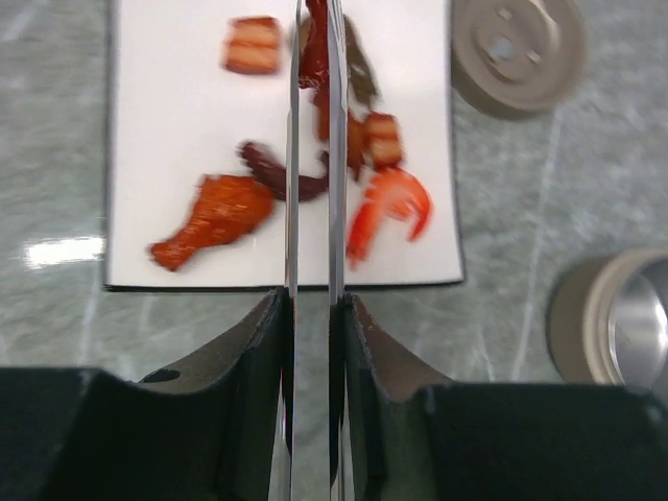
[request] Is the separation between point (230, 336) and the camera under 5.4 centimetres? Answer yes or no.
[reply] no
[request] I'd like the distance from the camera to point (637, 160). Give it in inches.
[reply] approximately 13.1 inches
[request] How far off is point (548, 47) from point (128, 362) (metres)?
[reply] approximately 0.364 metres
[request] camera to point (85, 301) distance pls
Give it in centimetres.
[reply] approximately 23.4 centimetres
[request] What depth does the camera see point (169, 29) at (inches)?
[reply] approximately 9.5 inches
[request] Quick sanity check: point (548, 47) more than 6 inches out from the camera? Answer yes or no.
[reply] yes
